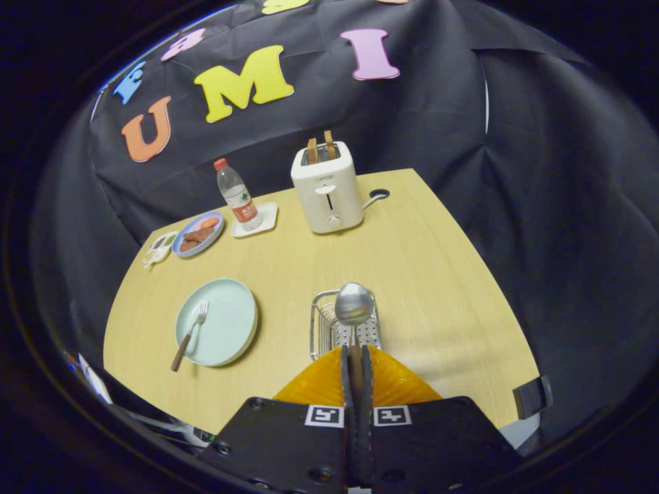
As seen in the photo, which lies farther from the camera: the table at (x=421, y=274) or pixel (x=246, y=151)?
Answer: pixel (x=246, y=151)
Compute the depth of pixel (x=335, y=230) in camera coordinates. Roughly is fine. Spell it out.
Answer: nineteen inches
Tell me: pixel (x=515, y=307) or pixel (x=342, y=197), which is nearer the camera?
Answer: pixel (x=342, y=197)
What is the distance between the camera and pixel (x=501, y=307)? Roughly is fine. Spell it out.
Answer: ten inches
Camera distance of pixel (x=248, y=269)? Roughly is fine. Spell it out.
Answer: eighteen inches
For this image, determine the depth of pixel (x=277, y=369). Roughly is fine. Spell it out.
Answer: eleven inches
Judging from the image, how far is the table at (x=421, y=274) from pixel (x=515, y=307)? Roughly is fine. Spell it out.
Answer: twenty-eight inches
